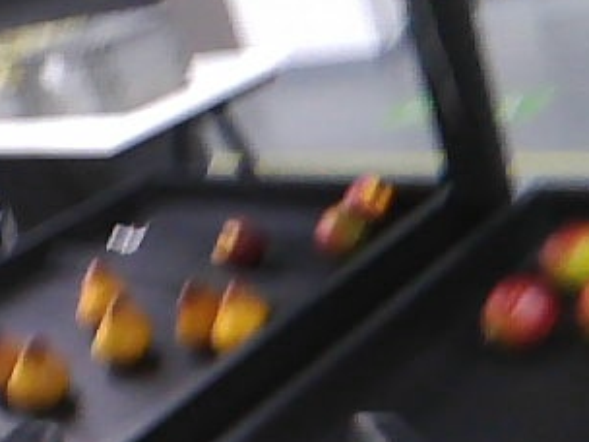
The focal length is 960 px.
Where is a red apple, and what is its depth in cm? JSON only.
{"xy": [524, 307], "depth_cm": 103.0}
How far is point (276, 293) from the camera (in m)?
1.31
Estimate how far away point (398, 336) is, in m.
1.08
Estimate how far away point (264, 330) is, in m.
1.11
